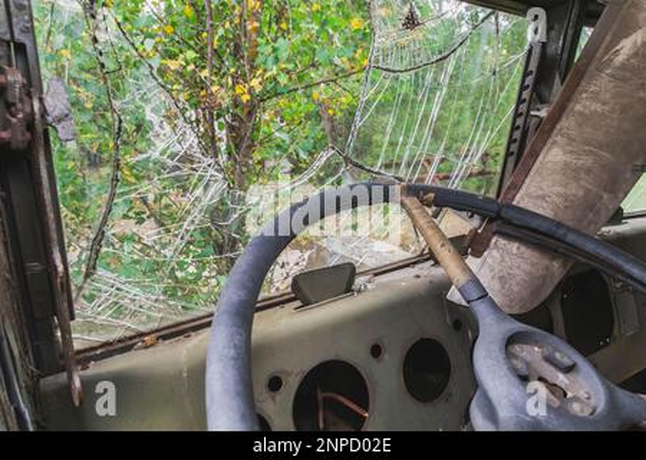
(1) Tell me the distance from the viewpoint to the round gauge hole at 332,398.
[A] 782 mm
[B] 446 mm
Solution: A
(2) What is the Euclidean distance between the round gauge hole at 332,398 and pixel 185,184?
[A] 255 mm
[B] 936 mm
[C] 488 mm
Solution: C
(3) Give the depth of pixel 619,40 relative to the camera.
[A] 369 mm
[B] 1764 mm
[C] 3857 mm
[D] 807 mm
Solution: D
(4) How far would I have to move to get from pixel 540,233 to pixel 450,223 in a straight line?
[A] 294 mm
[B] 143 mm
[C] 1242 mm
[D] 604 mm
Solution: A
(5) Is it the case that pixel 540,233 lies farther from the camera than pixel 450,223?
[A] Yes
[B] No
Solution: B
(6) How far from the camera would you say pixel 185,184 is?
[A] 1918 mm
[B] 1069 mm
Solution: B
